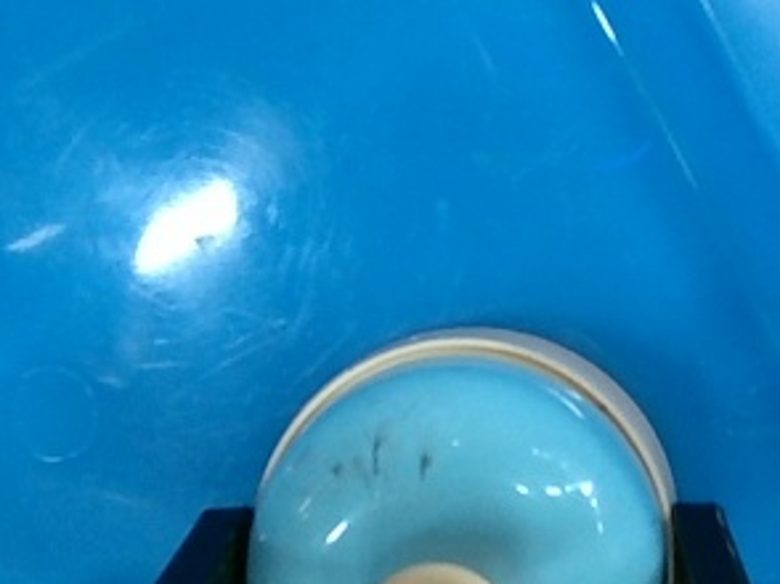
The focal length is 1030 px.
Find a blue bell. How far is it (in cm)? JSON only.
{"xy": [460, 556], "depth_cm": 11.8}
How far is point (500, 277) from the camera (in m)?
0.161
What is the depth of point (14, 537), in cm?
17.3
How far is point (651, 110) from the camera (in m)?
0.157
